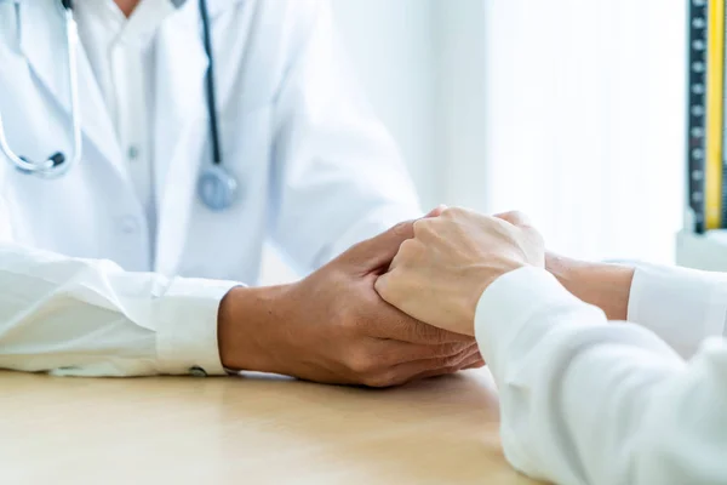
The stethoscope chest piece — depth?

Around 1.68 metres.

Where along the depth axis is the white coat lapel at (x=178, y=130), counting from the camera?

1.67 metres.

Given 0.42 metres, is the white sleeve cuff at (x=521, y=314) nearer the camera than that? (Y/N)

N

Do you think the spot at pixel (x=200, y=100) or the spot at pixel (x=188, y=324) is closer to the camera?

The spot at pixel (x=188, y=324) is closer.

Taking 3 metres as the threshold, is the spot at pixel (x=440, y=230) beyond it from the camera? (Y/N)

N

The spot at pixel (x=274, y=75) is how far from the camera?

It's roughly 1.72 metres from the lens.

How far are the stethoscope chest piece at (x=217, y=188) and the white coat lapel at (x=178, y=130) from each other?

Around 0.08 metres, point to point.

Estimate the true distance between the white sleeve cuff at (x=521, y=314) and the spot at pixel (x=440, y=230).

Roughly 0.24 metres in a straight line.

